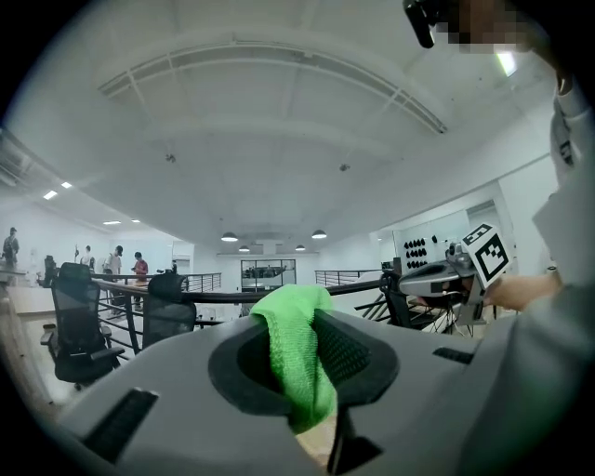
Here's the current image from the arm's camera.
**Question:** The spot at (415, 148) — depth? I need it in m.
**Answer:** Close to 2.24 metres.

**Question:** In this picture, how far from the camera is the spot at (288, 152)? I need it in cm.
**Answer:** Close to 272 centimetres.

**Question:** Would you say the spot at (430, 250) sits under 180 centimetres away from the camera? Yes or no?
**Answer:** no

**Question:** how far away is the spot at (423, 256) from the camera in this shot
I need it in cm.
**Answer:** About 378 centimetres from the camera.

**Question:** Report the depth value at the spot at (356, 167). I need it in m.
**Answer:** About 3.13 metres from the camera.

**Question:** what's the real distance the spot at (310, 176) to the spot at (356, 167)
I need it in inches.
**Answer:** About 46 inches apart.

